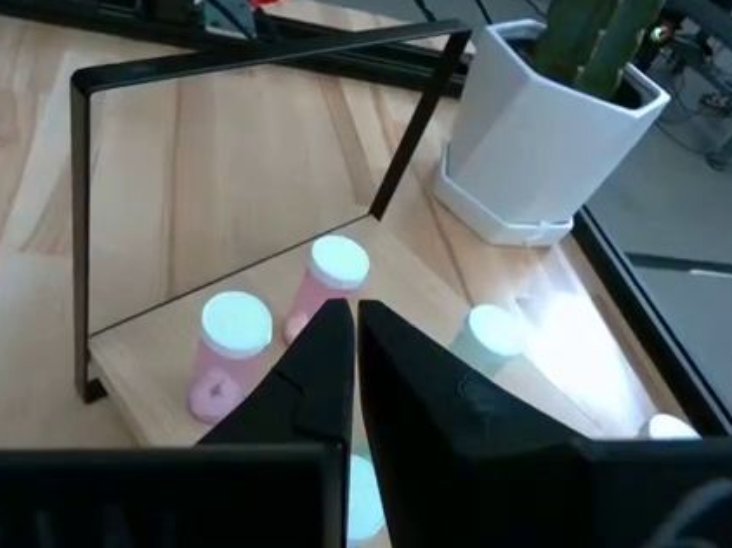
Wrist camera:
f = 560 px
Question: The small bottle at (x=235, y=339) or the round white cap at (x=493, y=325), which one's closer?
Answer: The small bottle

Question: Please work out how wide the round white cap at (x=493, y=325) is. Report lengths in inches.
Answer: About 1.1 inches

